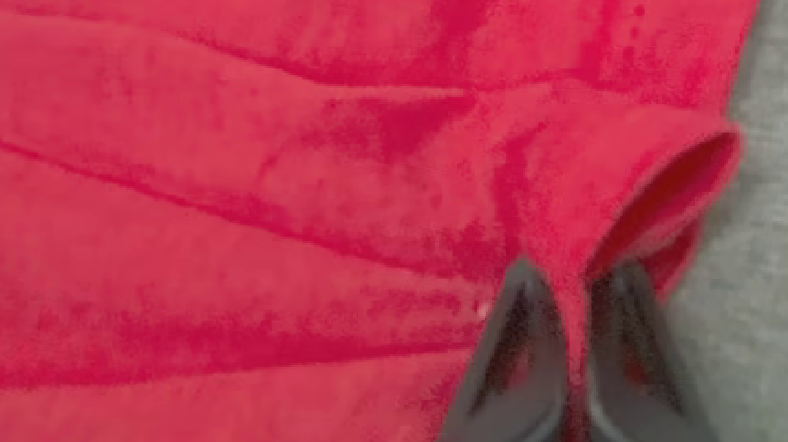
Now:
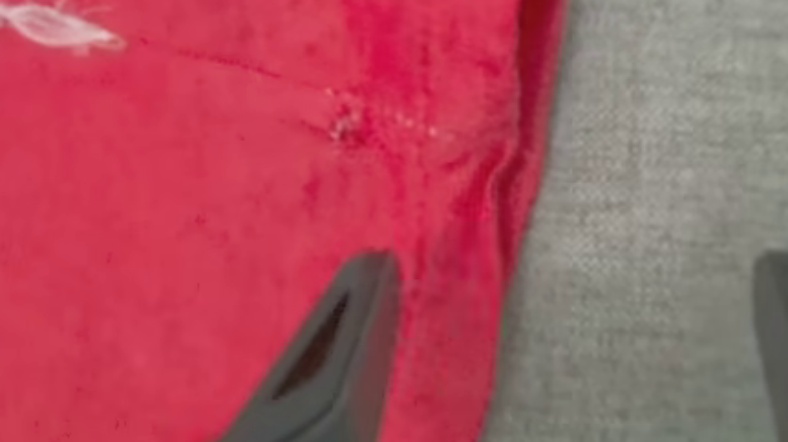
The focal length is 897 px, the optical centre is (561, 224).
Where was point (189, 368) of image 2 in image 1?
[624, 106]
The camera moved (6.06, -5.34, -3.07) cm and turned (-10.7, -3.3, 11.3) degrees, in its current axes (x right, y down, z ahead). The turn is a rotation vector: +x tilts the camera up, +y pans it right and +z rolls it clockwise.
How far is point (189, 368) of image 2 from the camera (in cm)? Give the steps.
Same point in image 1: (624, 106)
Lens distortion: small
With the camera's turn undone = (624, 106) rotated by (10.7, 3.3, -11.3) degrees = (637, -87)
Shift in y = -87 - 368 = -455 px
Pixels from centre = -87 - 224 = -311 px
Depth = (focal length * move down - pixels from centre * move ahead) / shift = (897 * (-5.34) - (-311) * (-3.07)) / (-455) = (-4789.98 - 954.77) / (-455) = -5744.75 / (-455) = 12.6 cm
